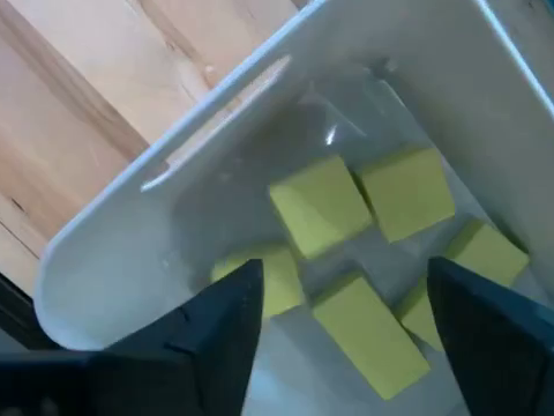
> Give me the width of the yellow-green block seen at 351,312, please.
29mm
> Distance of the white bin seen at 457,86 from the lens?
124mm
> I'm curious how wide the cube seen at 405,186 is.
33mm
